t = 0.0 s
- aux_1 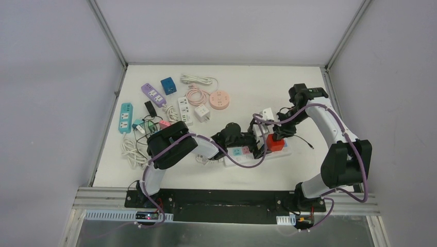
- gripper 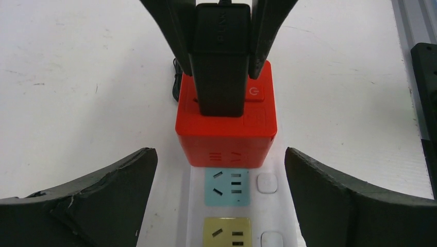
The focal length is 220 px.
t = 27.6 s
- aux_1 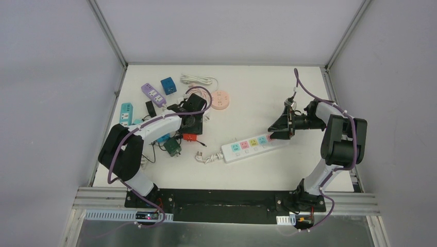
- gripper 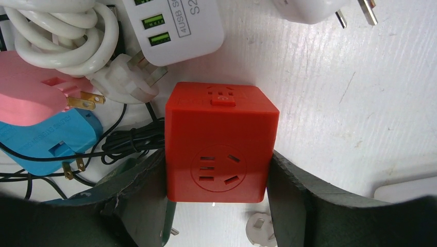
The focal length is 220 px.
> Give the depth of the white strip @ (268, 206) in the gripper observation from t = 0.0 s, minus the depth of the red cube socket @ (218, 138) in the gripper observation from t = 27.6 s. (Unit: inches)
2.9 inches
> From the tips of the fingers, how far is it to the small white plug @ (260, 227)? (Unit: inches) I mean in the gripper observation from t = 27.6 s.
4.1 inches
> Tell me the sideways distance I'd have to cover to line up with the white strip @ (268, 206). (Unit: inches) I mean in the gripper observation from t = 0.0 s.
right by 1.5 inches
